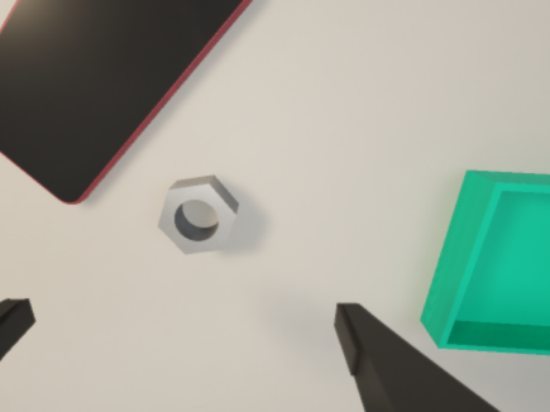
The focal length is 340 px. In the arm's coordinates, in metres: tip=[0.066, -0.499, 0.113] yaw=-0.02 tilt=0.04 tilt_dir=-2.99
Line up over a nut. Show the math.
Nut: pixel (190, 231)
Going straight down, the gripper lands at: (216, 220)
Gap right in the picture ≈ -0.014 m
Gap up in the picture ≈ -0.003 m
Picture right, in the arm's axes = (cos(yaw), sin(yaw)) = (cos(-0.02), sin(-0.02)) = (1.000, -0.020)
Picture up, in the arm's axes = (-sin(yaw), cos(yaw)) = (0.020, 1.000)
Move = gap right · picture right + gap up · picture up = -0.014 · (1.000, -0.020) + (-0.003) · (0.020, 1.000) = (-0.014, -0.003) m
Goal = tip + move = (0.066, -0.499) + (-0.014, -0.003) = (0.052, -0.502) m
Length of the move = √((-0.014)² + (-0.003)²) = 0.014 m
Lined up to begin with (within 0.02 m)? 0.014 < 0.02, so yes
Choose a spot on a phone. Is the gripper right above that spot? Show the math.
Phone: pixel (86, 80)
Going straight down, the gripper lands at: (216, 220)
Gap right in the picture ≈ -0.062 m
Gap up in the picture ≈ 0.077 m
Picture right, in the arm's axes = (cos(yaw), sin(yaw)) = (cos(-0.02), sin(-0.02)) = (1.000, -0.020)
Picture up, in the arm's axes = (-sin(yaw), cos(yaw)) = (0.020, 1.000)
Move = gap right · picture right + gap up · picture up = -0.062 · (1.000, -0.020) + 0.077 · (0.020, 1.000) = (-0.060, 0.078) m
Goal = tip + move = (0.066, -0.499) + (-0.060, 0.078) = (0.006, -0.421) m
Length of the move = √((-0.060)² + 0.078²) = 0.098 m
Lined up (within 0.02 m)? 0.098 ≥ 0.02, so no
